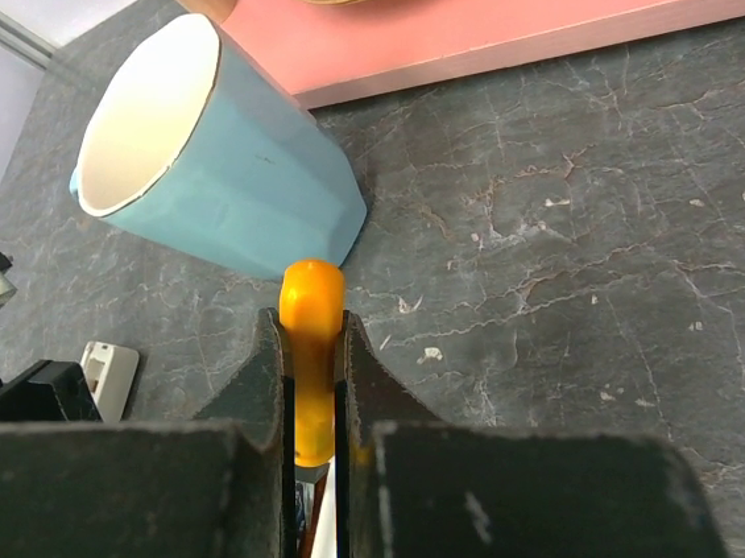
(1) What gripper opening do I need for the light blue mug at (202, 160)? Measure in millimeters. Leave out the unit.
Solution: 71
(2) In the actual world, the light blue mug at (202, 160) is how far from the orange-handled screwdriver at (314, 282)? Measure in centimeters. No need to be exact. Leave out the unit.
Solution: 7
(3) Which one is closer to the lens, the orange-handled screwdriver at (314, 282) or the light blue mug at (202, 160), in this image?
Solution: orange-handled screwdriver
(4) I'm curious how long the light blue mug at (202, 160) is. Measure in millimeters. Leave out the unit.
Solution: 124
